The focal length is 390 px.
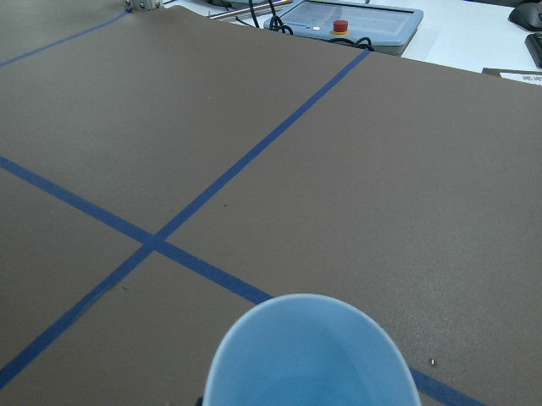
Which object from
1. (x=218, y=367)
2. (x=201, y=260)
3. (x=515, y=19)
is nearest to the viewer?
(x=218, y=367)

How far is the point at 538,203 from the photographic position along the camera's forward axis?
11.84 inches

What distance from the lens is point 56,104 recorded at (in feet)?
1.41

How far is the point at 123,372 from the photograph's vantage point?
0.21 metres

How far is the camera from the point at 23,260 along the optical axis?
0.876 feet

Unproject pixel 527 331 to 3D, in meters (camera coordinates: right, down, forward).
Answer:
(0.146, 0.074, 0.221)

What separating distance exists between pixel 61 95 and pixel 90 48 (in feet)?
0.46

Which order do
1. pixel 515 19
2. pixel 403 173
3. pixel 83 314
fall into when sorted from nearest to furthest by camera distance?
pixel 83 314, pixel 403 173, pixel 515 19

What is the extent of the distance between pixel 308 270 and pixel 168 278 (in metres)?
0.09

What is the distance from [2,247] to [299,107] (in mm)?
293

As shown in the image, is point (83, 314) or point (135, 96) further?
point (135, 96)

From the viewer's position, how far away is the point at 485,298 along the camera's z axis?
239 mm

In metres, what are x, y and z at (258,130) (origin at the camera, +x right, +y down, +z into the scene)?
(-0.012, -0.070, 0.384)

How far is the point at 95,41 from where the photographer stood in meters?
0.57

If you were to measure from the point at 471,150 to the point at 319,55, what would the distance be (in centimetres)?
24.7

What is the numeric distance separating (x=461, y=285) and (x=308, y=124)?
21.1 cm

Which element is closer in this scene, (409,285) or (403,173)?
(409,285)

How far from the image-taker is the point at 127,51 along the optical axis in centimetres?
53.9

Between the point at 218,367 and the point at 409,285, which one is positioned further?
the point at 409,285

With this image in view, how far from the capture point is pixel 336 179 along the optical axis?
32.6cm

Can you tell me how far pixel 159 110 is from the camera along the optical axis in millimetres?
417

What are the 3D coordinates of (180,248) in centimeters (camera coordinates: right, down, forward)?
(-6.3, 3.3, 27.3)

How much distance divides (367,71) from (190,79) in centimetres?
21.6
